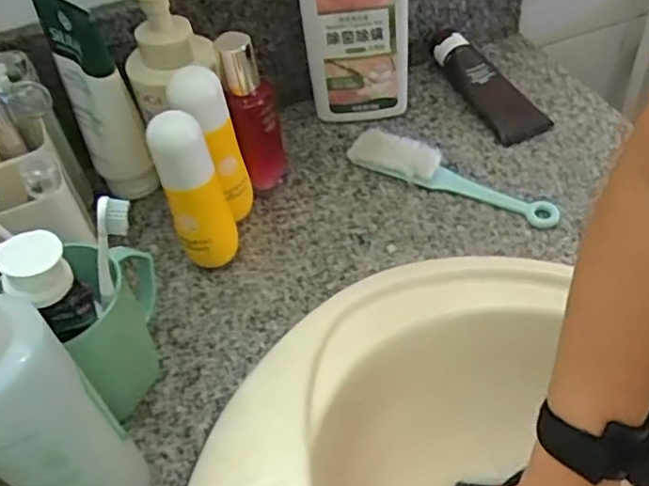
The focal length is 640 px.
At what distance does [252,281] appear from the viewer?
1.801ft

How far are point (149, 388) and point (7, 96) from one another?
9.78 inches

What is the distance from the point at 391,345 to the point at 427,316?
37mm

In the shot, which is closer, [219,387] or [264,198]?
[219,387]

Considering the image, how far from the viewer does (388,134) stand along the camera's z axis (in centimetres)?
62.8

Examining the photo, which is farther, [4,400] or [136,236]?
[136,236]

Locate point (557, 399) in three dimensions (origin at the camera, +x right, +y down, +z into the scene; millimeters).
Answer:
(141, 94, 384)

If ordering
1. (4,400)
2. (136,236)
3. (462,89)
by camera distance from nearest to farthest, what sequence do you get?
(4,400) → (136,236) → (462,89)

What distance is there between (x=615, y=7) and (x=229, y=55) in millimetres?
556

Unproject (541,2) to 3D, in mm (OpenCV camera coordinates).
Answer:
(256, -285, 737)

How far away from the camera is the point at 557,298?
0.51 m

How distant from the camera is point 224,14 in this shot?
23.42 inches

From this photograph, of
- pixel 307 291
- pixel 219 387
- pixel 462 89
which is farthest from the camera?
pixel 462 89

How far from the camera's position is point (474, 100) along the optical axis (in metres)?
0.66

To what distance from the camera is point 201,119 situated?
1.623 ft

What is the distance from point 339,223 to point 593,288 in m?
0.27

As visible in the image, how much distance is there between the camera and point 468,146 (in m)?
0.63

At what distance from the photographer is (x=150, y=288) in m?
0.56

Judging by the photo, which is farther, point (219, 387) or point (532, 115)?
point (532, 115)

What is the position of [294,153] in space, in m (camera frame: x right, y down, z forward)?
(-0.029, -0.090, 0.644)

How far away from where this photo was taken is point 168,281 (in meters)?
0.55

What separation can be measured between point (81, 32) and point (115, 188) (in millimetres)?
167

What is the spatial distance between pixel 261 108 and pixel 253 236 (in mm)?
115
